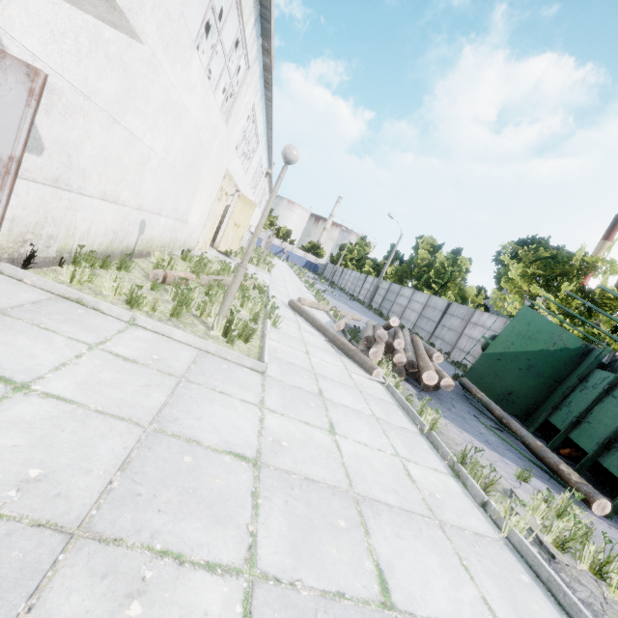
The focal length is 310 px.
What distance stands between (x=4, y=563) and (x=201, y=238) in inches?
554

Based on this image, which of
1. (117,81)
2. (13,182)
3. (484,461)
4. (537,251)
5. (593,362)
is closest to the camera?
(13,182)

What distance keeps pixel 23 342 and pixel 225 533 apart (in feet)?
8.71

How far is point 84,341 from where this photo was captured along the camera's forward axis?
3457 millimetres

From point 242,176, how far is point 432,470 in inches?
695

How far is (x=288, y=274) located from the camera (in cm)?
2920

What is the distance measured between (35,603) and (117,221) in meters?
6.64

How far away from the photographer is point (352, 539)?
2.49 metres

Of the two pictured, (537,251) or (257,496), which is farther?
(537,251)

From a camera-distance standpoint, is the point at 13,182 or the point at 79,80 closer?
the point at 13,182

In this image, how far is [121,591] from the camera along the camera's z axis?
1527mm

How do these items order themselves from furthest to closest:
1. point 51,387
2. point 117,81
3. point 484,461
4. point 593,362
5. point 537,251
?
point 537,251
point 593,362
point 484,461
point 117,81
point 51,387

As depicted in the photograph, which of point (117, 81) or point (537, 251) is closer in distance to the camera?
point (117, 81)

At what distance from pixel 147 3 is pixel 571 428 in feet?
41.0

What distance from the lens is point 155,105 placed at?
6.04m

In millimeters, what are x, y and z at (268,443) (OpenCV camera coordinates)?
(-413, 1390, 3188)

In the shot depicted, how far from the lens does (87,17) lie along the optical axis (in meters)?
3.77

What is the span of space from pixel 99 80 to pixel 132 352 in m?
3.93

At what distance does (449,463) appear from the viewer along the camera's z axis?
4.64 m

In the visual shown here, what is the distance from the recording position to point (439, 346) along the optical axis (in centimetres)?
2205

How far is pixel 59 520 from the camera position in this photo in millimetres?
1696

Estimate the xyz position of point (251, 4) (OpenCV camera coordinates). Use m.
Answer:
(-1.57, -8.34, 8.46)

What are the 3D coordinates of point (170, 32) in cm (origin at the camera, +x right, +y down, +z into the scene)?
(-246, -492, 549)
